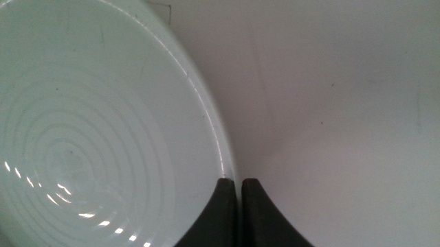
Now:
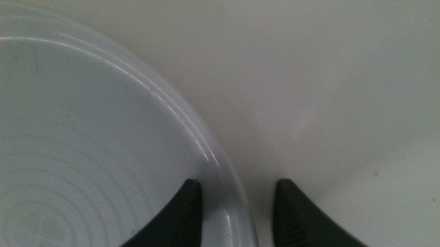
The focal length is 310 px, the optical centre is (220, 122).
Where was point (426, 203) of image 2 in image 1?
out of view
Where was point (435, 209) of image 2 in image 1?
out of view
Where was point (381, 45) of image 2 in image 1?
out of view
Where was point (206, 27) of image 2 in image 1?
out of view
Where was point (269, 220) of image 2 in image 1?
on the gripper
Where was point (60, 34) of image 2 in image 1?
out of view
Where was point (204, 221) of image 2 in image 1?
on the gripper
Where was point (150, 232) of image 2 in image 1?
on the gripper
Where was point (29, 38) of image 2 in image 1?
out of view
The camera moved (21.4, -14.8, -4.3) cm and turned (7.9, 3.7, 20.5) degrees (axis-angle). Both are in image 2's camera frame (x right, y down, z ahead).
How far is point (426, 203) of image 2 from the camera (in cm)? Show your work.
In image 1: out of view, so can't triangulate
Estimated depth ≈ 12.7 cm
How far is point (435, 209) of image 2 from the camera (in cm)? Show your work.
In image 1: out of view, so can't triangulate
Estimated depth ≈ 12.7 cm
